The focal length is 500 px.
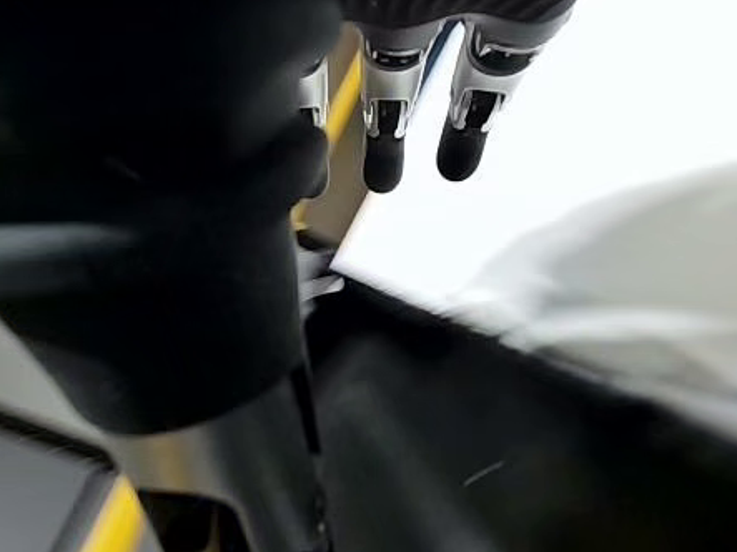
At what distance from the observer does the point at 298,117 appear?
6.7 centimetres

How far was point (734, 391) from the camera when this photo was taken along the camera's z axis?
0.090m

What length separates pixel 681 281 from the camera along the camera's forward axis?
0.345ft

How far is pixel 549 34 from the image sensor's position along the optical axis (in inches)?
4.04

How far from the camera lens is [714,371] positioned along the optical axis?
9.3cm

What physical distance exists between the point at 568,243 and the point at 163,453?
0.143 m

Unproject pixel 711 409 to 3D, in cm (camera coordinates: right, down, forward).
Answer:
(6.0, 2.3, 9.1)

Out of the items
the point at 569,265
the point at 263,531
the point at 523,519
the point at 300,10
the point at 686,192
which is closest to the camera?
the point at 300,10

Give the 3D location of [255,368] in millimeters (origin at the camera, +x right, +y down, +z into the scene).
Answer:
(-17, 13, 73)

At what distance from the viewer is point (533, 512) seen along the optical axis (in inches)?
4.30

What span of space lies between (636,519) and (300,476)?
5.6 cm

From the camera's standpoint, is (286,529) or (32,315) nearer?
(32,315)

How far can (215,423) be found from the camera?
0.072 m

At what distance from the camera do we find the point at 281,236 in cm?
7.0

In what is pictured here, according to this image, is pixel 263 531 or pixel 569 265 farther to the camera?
pixel 569 265

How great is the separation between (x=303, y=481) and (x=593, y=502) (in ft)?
0.183

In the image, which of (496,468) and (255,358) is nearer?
(255,358)

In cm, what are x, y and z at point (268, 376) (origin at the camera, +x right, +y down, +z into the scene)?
(-1.5, 1.5, 7.6)

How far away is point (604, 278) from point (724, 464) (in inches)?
1.90

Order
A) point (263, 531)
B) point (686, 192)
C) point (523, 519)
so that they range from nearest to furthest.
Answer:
point (263, 531), point (523, 519), point (686, 192)

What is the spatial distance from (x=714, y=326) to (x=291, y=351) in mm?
76

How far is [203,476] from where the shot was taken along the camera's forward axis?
0.077m

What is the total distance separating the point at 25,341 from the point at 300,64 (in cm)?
5.1
